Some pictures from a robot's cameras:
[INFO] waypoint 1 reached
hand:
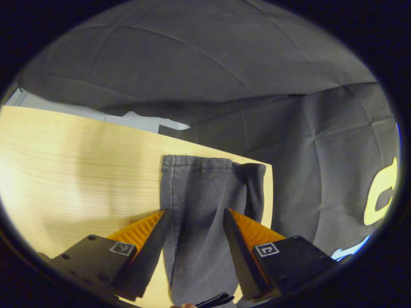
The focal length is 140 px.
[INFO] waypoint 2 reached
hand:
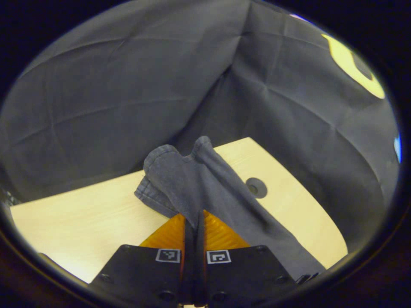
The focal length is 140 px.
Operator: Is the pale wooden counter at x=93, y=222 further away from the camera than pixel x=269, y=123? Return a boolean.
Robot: false
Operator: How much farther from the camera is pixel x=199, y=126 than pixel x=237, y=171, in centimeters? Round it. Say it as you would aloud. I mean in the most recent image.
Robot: seventy-three centimetres
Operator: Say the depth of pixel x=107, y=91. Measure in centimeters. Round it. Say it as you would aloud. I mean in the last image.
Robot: forty-five centimetres
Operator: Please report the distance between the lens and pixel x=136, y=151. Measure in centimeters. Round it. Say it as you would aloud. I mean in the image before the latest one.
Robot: thirteen centimetres
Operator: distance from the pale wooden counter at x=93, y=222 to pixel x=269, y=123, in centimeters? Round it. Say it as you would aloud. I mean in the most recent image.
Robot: seventy-two centimetres
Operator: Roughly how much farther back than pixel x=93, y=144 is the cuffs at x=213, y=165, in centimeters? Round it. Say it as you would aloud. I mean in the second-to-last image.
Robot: five centimetres
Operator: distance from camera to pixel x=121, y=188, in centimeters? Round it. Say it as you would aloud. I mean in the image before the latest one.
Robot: eleven centimetres
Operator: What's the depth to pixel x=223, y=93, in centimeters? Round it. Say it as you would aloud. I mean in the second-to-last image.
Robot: seventy-three centimetres
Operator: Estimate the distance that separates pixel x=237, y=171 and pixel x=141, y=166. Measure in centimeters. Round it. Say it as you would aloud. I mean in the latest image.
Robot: eighty-two centimetres
